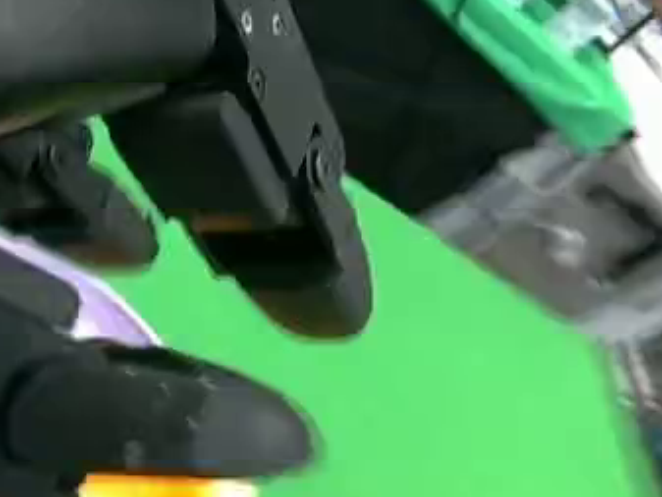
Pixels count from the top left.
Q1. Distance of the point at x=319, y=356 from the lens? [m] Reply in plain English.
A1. Depth: 0.442 m.

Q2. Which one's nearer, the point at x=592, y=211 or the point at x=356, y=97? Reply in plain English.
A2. Should be the point at x=356, y=97.

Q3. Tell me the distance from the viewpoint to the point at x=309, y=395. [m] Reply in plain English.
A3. Maybe 0.416 m.

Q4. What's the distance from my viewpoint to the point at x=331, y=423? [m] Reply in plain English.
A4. Approximately 0.416 m.

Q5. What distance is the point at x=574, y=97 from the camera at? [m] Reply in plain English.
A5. Roughly 0.883 m from the viewpoint.

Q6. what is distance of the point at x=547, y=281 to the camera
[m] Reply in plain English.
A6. I'd estimate 2.475 m.

